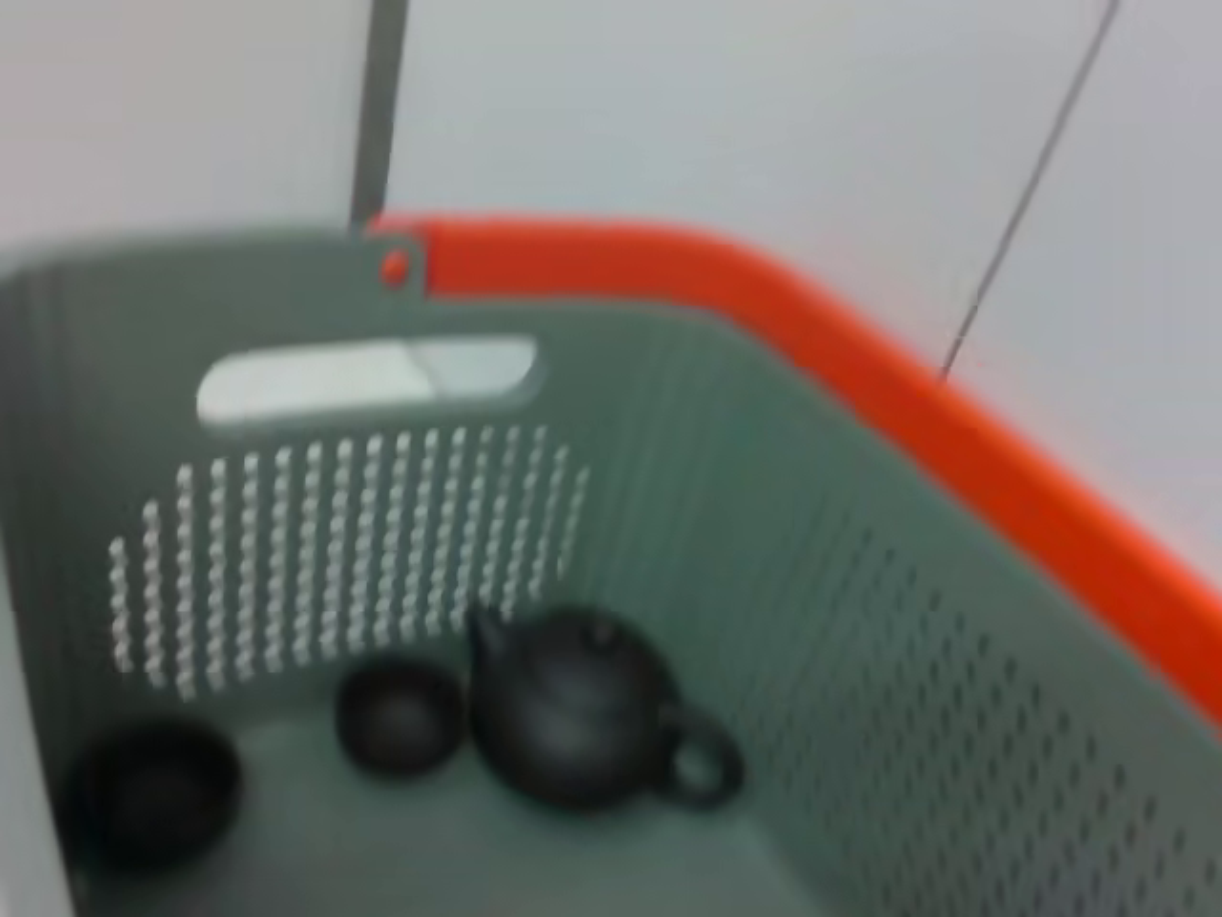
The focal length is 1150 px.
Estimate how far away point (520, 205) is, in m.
0.587
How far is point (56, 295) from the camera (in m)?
0.282
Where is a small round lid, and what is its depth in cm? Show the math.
Location: (400, 715)
Opposite edges: (337, 716), (463, 716)
Apparent span = 463 - 337 = 126 px
Physical span: about 4.6 cm
Depth = focal length * physical span / apparent span = 1150 * 4.6 / 126 = 42.0 cm
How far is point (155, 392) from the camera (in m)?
0.324
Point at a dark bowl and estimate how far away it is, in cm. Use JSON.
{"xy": [153, 788], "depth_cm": 38.5}
